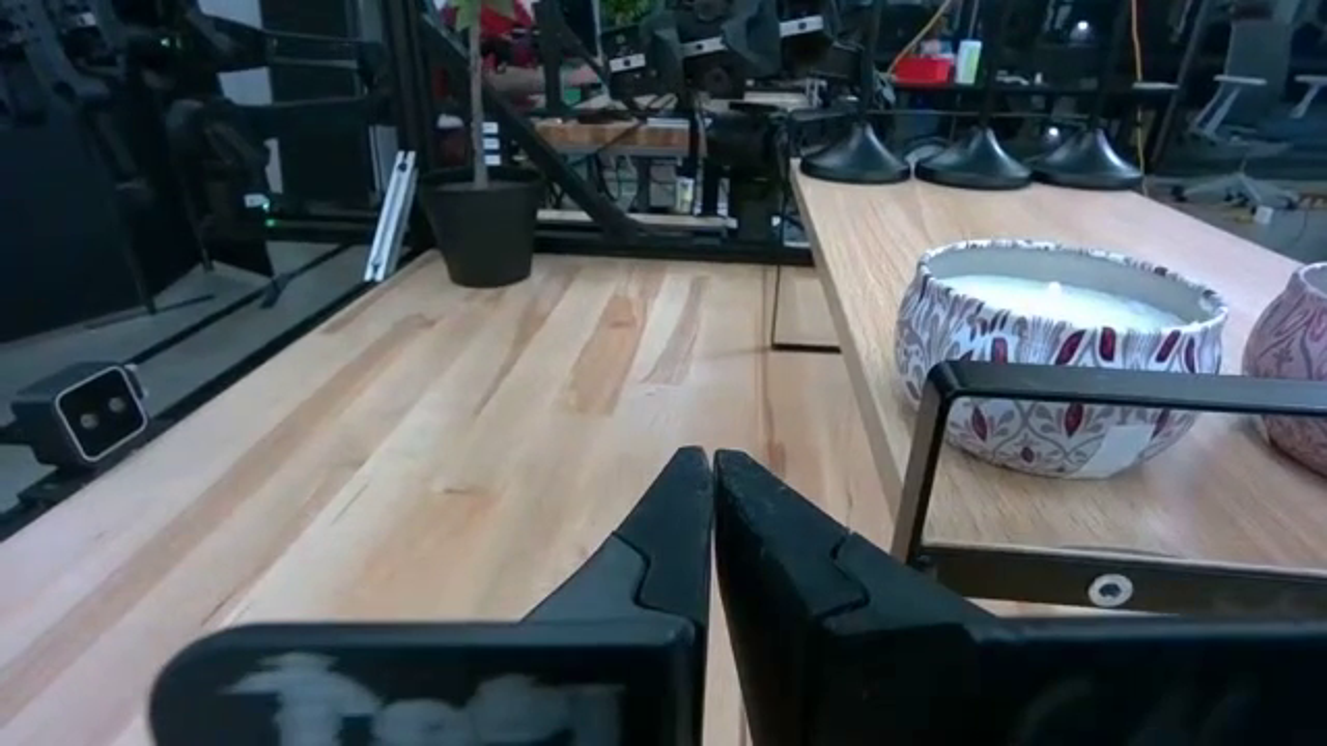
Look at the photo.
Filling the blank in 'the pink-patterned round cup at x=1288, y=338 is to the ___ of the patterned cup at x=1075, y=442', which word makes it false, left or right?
left
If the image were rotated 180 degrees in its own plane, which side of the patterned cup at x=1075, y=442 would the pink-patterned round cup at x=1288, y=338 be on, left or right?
left
